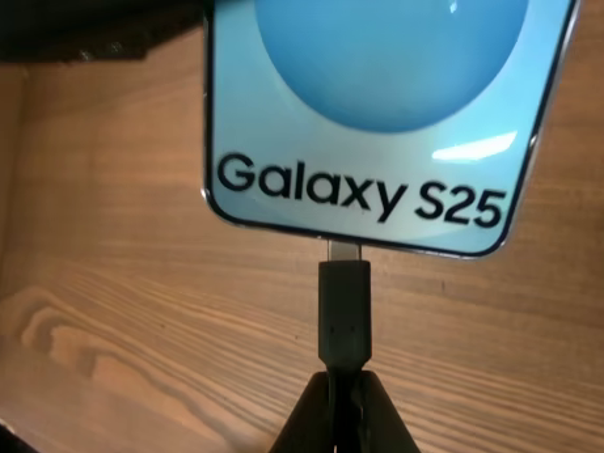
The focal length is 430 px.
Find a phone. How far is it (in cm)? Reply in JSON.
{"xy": [383, 105], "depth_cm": 8.7}
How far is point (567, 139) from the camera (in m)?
0.294
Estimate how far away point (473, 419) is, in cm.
31.1
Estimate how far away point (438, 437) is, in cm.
32.3
